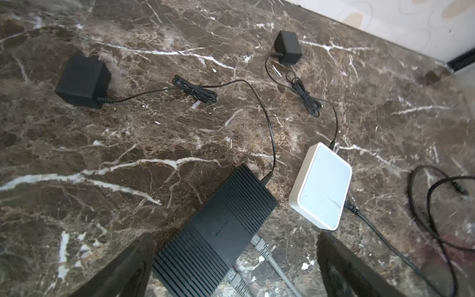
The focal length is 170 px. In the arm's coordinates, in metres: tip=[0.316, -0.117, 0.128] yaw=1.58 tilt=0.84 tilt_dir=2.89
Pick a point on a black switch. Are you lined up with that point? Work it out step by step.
Black switch: at (226, 226)
Where the gripper would land, going straight down: (208, 229)
Error right in the picture: about 0.019 m
Error up in the picture: about 0.002 m
Picture right, in the arm's axes = (cos(yaw), sin(yaw)) = (cos(1.58), sin(1.58)) = (-0.009, 1.000)
Picture up, in the arm's axes = (-sin(yaw), cos(yaw)) = (-1.000, -0.009)
Move = error right * picture right + error up * picture up = 0.019 * (-0.009, 1.000) + 0.002 * (-1.000, -0.009) = (-0.002, 0.019) m
Target = tip + move = (0.316, -0.117) + (-0.002, 0.019) = (0.314, -0.098) m
Distance to move = sqrt((-0.002)^2 + 0.019^2) = 0.019 m
Lined up (within 0.02 m)? 0.019 < 0.02, so yes
